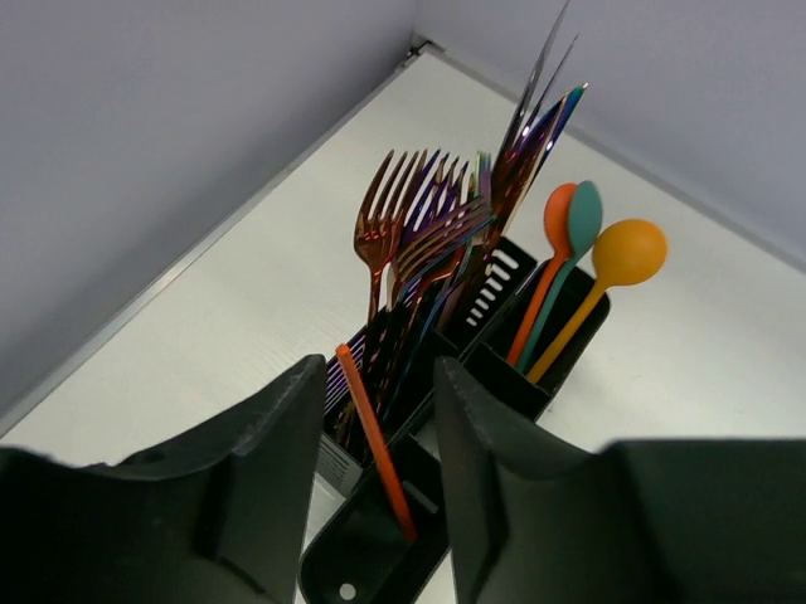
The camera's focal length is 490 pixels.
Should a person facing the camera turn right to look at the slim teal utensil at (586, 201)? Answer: no
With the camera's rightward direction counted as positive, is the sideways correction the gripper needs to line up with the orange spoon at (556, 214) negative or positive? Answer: positive
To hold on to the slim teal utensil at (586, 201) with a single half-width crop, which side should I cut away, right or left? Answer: left
